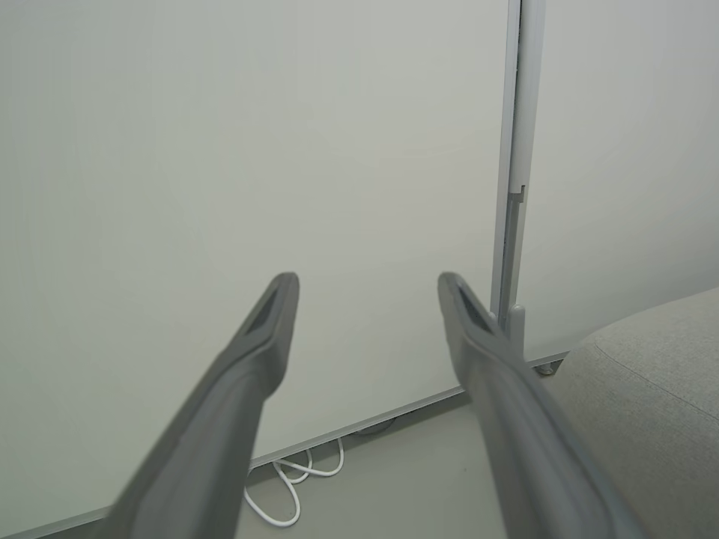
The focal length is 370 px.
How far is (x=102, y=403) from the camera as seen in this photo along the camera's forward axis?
55.1 centimetres

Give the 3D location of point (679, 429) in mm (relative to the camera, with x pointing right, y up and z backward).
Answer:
(336, -169, -358)

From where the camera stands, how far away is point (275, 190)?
54.4 centimetres

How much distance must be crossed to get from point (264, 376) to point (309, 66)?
0.526m

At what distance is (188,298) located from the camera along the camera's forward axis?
54.9 cm

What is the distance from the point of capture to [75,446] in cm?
55.7

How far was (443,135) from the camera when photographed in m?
0.610

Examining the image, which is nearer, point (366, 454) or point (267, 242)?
point (267, 242)

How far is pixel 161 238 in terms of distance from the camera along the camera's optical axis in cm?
51.1

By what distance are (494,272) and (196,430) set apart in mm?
749

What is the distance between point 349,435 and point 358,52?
73.8cm

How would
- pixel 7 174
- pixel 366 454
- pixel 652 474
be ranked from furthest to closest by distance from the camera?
pixel 366 454
pixel 7 174
pixel 652 474

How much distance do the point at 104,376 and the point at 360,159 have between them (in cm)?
49.5

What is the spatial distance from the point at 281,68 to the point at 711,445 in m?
0.658

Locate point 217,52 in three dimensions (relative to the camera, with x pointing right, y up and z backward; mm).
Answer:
(-181, 279, -464)

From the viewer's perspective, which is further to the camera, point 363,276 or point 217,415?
point 363,276

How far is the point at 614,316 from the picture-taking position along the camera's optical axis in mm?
949

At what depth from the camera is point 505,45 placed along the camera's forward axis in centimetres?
59.7

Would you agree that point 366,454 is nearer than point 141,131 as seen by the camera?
No

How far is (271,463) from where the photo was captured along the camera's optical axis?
75.7 centimetres

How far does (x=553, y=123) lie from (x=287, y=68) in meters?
0.510

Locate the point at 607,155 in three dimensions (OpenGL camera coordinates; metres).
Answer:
(0.541, 0.249, -0.753)

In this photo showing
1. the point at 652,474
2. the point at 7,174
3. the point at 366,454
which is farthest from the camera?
the point at 366,454
